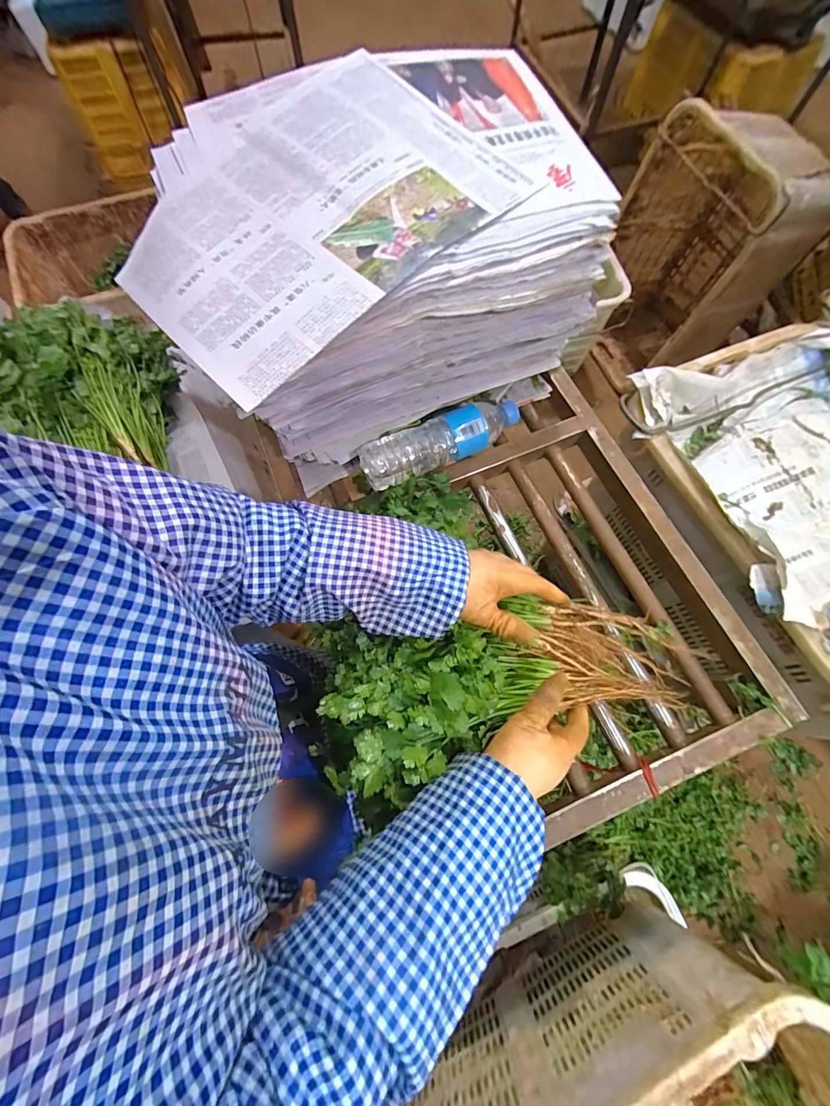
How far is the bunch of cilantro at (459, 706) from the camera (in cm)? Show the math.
Endpoints: (322, 724), (667, 671)
True size ≈ 36.3 cm
Apparent size = √((667 − 322)² + (724 − 671)²) = 349 px
Focal length ≈ 400 px
Depth = focal length × true size / apparent size = 400 × 36.3 / 349 = 41.6 cm
